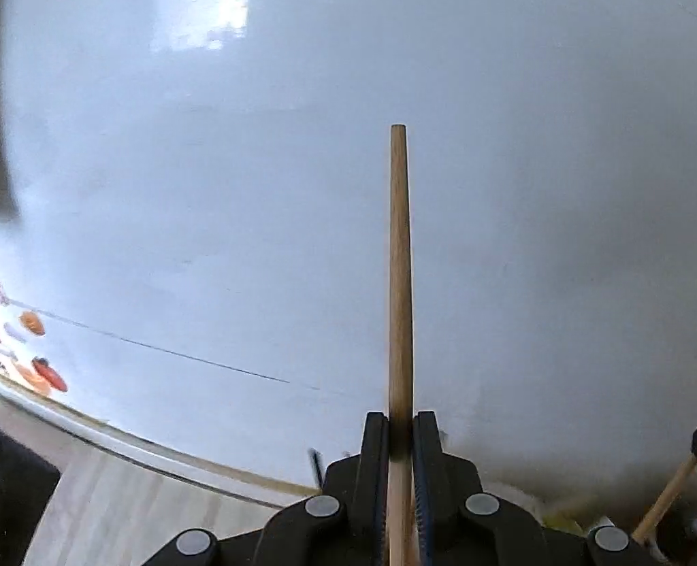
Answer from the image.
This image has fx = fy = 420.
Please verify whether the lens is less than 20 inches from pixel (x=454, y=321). yep
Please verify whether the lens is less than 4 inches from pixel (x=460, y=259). nope
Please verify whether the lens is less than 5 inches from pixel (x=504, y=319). nope
